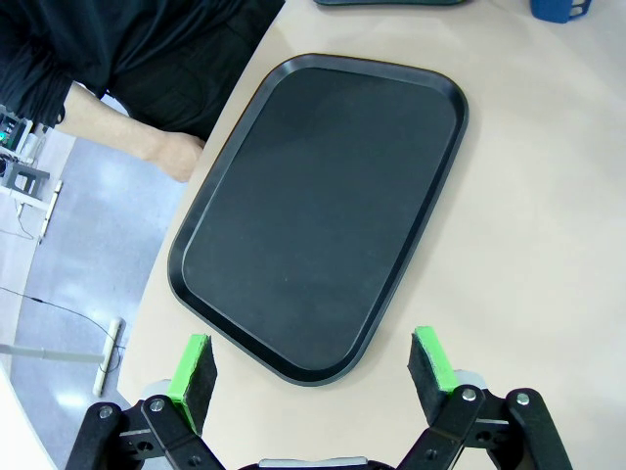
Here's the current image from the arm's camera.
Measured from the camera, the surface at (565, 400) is 0.22m away.
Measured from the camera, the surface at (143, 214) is 1.81m away.
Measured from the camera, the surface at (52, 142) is 2.79m away.
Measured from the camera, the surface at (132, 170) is 1.98m away.
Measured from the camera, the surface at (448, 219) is 0.30m away.
